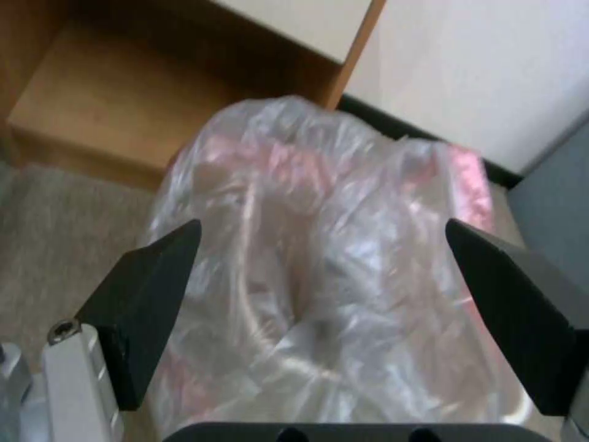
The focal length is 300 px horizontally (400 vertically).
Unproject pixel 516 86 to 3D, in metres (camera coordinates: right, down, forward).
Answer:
(0.567, -0.258, 0.766)

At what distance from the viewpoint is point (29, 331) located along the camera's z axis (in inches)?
14.54

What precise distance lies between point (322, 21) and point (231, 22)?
1.277 feet

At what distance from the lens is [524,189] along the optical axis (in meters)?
0.955

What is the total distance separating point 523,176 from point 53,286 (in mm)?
1221

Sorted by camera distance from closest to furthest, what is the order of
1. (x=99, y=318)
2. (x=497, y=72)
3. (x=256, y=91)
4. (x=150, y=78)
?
(x=99, y=318) < (x=150, y=78) < (x=256, y=91) < (x=497, y=72)

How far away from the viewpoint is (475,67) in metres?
0.732

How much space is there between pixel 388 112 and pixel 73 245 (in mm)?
732

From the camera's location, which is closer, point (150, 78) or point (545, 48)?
point (150, 78)

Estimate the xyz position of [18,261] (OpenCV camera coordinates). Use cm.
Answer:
(-36.2, 4.0, 39.0)

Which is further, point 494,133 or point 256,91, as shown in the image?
point 494,133

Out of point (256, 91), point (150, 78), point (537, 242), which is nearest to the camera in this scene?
point (150, 78)

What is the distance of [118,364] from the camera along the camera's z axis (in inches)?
2.86

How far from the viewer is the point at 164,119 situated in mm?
495

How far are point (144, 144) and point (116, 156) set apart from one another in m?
0.042

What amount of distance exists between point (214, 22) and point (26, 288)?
18.92 inches

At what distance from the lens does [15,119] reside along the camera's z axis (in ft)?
1.291

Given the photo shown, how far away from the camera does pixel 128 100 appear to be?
0.478 m

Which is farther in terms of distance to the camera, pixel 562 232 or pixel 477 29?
pixel 562 232

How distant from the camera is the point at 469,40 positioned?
0.687m

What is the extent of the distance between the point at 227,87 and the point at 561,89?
842 millimetres

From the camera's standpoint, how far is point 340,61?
0.340 metres

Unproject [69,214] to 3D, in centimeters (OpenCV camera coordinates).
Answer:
(-33.3, -0.7, 43.8)
